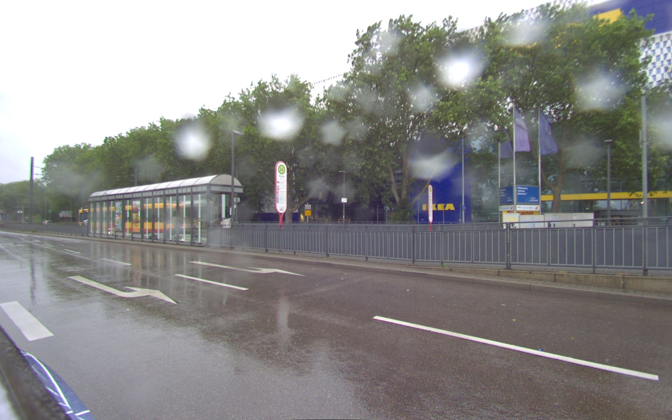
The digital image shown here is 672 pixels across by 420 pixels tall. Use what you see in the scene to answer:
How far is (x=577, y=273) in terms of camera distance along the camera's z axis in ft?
20.8

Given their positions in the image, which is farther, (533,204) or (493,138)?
(533,204)

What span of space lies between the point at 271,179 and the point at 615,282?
49.9m

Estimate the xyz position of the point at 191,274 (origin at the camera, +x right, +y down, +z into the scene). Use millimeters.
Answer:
(-6203, 2829, 15569)

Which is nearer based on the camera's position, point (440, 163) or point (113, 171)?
point (440, 163)

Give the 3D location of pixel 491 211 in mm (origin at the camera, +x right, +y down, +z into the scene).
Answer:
(24879, 486, 54071)

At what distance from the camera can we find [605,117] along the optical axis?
89.9 ft

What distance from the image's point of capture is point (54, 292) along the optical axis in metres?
7.03

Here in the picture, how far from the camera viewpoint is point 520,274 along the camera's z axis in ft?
22.5

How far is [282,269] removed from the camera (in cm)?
1163

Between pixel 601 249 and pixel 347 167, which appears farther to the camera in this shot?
pixel 347 167

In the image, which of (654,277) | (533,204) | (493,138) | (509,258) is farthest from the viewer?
(533,204)

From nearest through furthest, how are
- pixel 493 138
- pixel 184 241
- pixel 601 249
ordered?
pixel 601 249 → pixel 184 241 → pixel 493 138

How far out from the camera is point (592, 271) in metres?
6.35

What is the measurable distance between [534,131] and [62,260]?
38470 millimetres

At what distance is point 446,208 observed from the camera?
5854 centimetres

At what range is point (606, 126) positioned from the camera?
28.5 m

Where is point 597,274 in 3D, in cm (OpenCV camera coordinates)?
(470, 112, 616)

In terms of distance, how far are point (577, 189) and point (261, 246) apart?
164 feet

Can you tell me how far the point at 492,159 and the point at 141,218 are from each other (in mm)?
31569

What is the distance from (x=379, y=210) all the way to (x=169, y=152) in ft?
123

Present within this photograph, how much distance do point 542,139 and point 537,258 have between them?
93.6 feet

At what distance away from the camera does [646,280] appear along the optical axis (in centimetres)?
573
